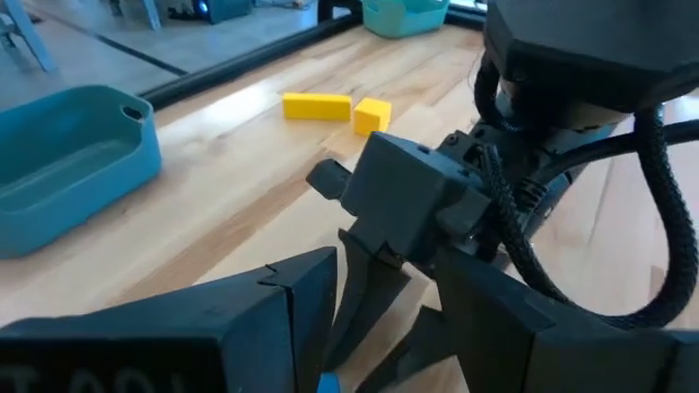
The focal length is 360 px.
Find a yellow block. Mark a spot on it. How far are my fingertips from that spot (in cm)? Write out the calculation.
Where the fingertips would meet: at (385, 262), depth ≈ 11.0 cm
Yellow block: at (372, 110), depth ≈ 36.9 cm
Ahead = object depth − fingertip depth = 36.9 − 11.0 = 25.9 cm
Right of the fingertips ≈ 1.1 cm
Down from the fingertips ≈ -11.2 cm
Total distance = √(ahead² + right² + down²) = √(25.9² + 1.1² + (-11.2)²) = 28.2 cm
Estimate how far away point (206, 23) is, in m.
3.118
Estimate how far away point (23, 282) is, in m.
0.240
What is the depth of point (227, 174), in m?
0.332
